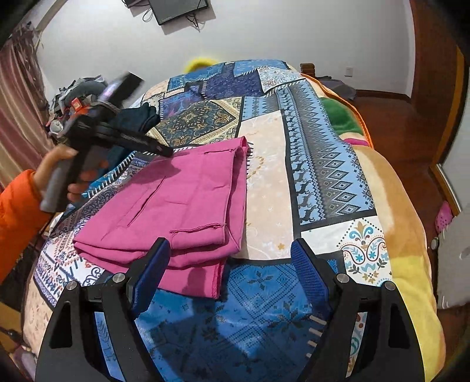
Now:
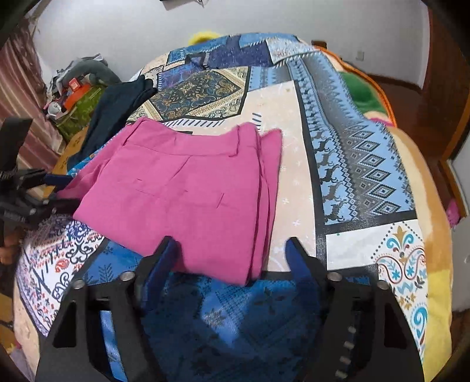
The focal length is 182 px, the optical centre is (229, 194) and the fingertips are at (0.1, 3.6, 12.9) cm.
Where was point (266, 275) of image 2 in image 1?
[256, 262]
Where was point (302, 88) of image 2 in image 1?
[287, 116]
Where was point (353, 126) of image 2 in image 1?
[325, 148]
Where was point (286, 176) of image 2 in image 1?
[271, 191]
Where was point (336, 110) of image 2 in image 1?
[315, 134]
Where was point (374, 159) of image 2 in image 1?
[339, 174]
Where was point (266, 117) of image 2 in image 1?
[257, 145]
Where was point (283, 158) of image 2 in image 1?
[270, 177]
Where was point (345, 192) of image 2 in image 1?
[315, 200]
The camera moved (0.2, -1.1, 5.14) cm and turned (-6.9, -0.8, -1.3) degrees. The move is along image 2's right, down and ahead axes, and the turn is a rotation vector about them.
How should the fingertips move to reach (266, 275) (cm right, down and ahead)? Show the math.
In image 1: (256, 262)
Lens distortion: too large to triangulate
Depth ≈ 11.4 cm
Right of the camera ≈ 2.5 cm
Down from the camera ≈ 5.6 cm
Offset = (right, down, depth) − fingertips = (2.5, 5.6, 11.4) − (0.1, 3.6, 12.9) = (2.4, 2.0, -1.5) cm
Would closing now pinch that exact spot? maybe
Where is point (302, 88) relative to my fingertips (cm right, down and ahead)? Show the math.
In image 1: (287, 116)
Lens distortion: too large to triangulate
Depth ≈ 24.3 cm
Right of the camera ≈ 11.9 cm
Down from the camera ≈ -17.4 cm
Offset = (right, down, depth) − fingertips = (11.9, -17.4, 24.3) − (0.1, 3.6, 12.9) = (11.8, -21.0, 11.4) cm
Would closing now pinch that exact spot? no
